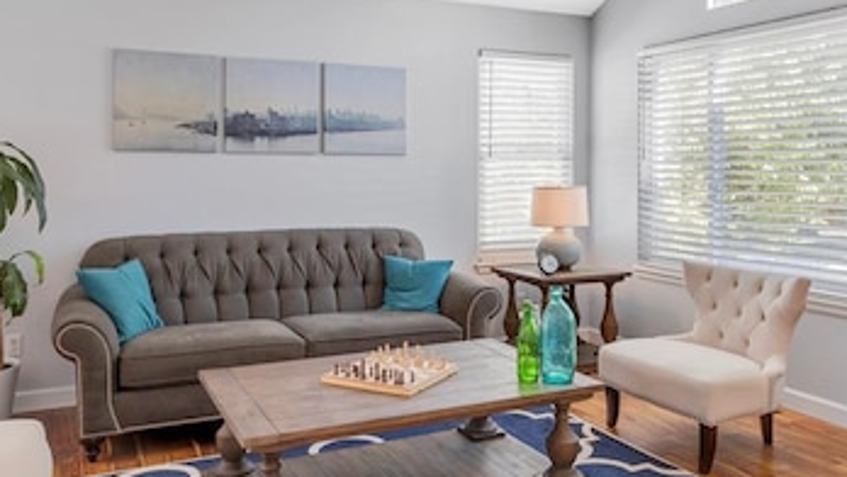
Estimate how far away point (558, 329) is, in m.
2.867
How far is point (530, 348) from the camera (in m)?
2.844
